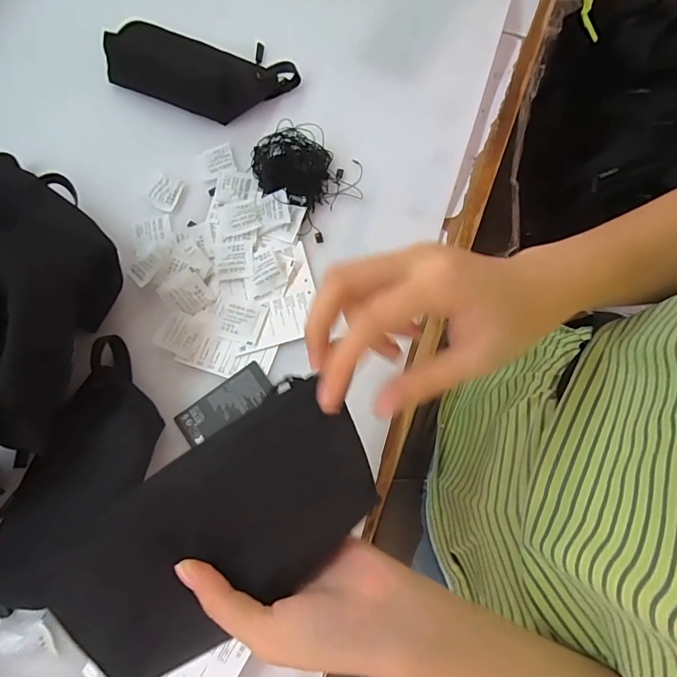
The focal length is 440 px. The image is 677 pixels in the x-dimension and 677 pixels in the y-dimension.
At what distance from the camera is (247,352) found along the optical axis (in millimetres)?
410

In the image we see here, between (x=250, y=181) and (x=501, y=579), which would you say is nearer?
(x=501, y=579)

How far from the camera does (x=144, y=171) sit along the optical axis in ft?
1.54

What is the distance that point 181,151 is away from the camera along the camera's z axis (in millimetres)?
476

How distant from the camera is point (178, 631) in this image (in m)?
0.23

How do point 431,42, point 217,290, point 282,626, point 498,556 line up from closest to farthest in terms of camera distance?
point 282,626
point 498,556
point 217,290
point 431,42

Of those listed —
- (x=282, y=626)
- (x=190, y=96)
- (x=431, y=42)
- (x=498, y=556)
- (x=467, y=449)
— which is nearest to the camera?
(x=282, y=626)

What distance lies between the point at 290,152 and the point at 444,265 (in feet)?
1.01

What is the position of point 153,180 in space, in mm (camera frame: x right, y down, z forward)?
(-196, -168, 465)

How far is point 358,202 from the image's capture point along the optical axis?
45.4cm

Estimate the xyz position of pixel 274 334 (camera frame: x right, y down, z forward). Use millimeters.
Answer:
(-60, -4, 416)

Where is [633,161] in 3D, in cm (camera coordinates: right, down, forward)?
(45.8, -27.5, 68.0)

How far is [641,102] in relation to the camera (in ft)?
2.43

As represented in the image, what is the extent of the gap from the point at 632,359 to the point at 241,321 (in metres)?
0.31

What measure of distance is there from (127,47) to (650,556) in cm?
62.1

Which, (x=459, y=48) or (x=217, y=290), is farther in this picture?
(x=459, y=48)

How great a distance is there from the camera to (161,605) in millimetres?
231

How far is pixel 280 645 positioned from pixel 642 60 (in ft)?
3.16

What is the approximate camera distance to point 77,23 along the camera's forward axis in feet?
2.04

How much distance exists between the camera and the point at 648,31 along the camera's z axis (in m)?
0.71

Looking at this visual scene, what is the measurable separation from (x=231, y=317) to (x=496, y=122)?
0.36 metres

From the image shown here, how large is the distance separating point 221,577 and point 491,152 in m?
0.46

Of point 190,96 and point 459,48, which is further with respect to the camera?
point 459,48
